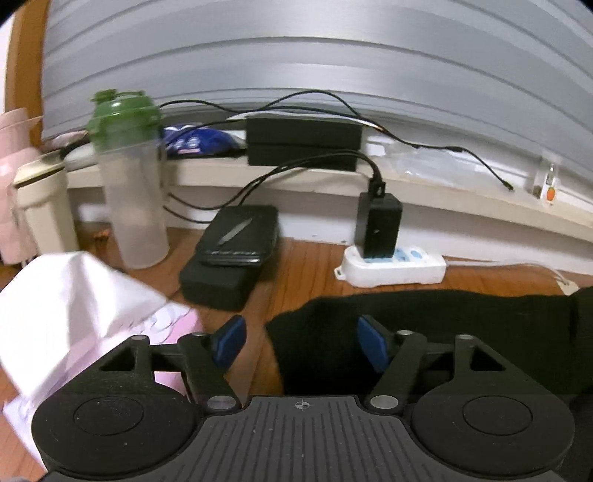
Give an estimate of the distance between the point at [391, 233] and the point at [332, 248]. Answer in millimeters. 108
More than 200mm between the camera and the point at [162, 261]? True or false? true
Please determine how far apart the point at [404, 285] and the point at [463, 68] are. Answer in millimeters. 340
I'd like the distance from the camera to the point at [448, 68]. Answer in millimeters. 300
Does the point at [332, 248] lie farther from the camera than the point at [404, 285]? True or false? true
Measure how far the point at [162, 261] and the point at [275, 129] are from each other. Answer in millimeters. 225
